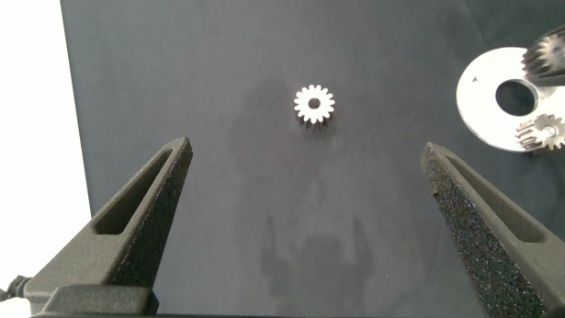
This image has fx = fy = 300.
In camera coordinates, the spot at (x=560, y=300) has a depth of six centimetres.
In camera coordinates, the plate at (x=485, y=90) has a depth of thirty-nine centimetres.
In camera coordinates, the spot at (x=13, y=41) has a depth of forty-nine centimetres.
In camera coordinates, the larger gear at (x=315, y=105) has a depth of thirty-nine centimetres.
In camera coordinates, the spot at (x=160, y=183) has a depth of nine centimetres.
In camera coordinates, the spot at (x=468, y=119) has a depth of thirty-eight centimetres.
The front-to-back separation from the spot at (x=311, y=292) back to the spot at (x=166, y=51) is nine centimetres.
